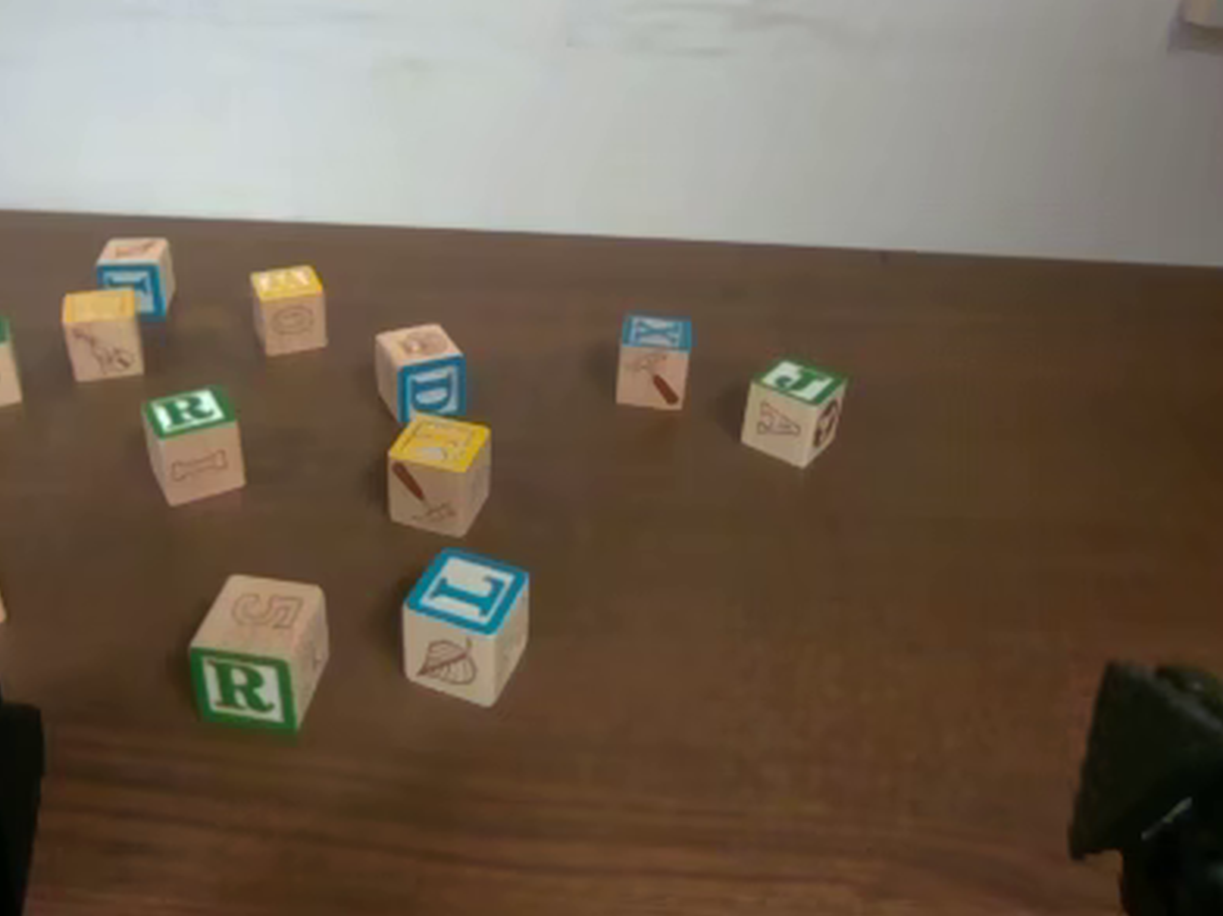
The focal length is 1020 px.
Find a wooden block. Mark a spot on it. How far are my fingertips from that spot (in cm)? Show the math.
Where the fingertips would meet: at (505, 728), depth: about 9.5 cm
Wooden block: at (261, 636), depth: about 28.9 cm
Forward = object depth - fingertip depth = 28.9 - 9.5 = 19.4 cm
Right of the fingertips: about -7.0 cm
Down from the fingertips: about 4.5 cm
Distance = sqrt(forward^2 + right^2 + down^2) = sqrt(19.4^2 + (-7.0)^2 + 4.5^2) = 21.1 cm
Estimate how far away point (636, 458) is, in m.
0.424
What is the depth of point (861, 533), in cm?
38.6
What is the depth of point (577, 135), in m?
0.598
